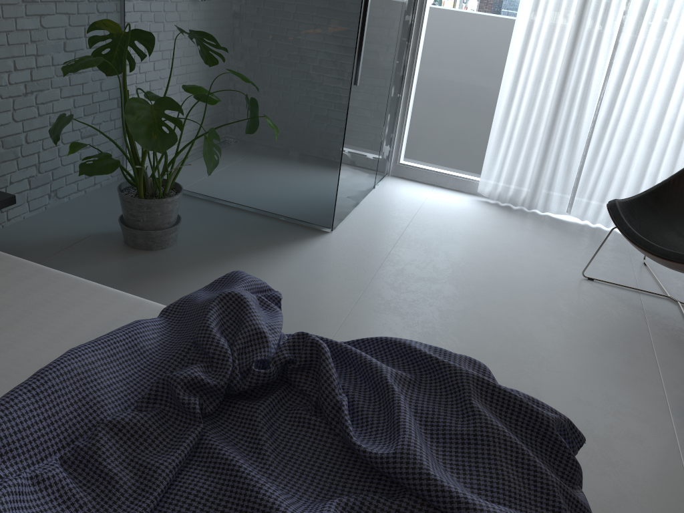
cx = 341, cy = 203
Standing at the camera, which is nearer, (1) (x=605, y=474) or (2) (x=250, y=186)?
(1) (x=605, y=474)

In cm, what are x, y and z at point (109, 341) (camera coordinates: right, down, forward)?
(-50, 30, 127)

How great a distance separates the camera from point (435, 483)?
0.97 m

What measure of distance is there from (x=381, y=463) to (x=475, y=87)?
3378 mm

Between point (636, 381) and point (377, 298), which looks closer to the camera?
point (636, 381)

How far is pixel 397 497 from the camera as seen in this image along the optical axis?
1003 mm

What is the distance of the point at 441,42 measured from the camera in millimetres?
4021

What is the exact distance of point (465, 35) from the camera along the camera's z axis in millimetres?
3955

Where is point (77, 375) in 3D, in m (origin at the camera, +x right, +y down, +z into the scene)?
(-0.52, 0.33, 1.15)

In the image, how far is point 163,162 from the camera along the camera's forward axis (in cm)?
357

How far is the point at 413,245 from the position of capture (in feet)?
10.8

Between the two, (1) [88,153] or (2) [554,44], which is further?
(2) [554,44]

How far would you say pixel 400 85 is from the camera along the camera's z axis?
409cm

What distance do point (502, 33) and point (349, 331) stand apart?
7.90ft

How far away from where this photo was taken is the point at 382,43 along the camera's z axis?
3.39m

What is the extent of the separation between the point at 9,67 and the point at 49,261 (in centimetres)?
92

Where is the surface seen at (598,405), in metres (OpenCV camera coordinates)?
(0.96, 0.75, 2.20)

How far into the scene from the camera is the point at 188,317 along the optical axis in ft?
4.66

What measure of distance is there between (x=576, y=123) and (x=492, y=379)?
9.32 ft

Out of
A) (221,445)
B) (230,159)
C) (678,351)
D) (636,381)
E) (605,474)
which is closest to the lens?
(221,445)

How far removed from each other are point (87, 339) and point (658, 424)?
77.2 inches

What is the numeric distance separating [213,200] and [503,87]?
6.56 ft

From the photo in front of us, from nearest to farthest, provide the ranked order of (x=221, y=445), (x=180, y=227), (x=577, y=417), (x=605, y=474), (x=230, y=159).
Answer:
1. (x=221, y=445)
2. (x=605, y=474)
3. (x=577, y=417)
4. (x=180, y=227)
5. (x=230, y=159)
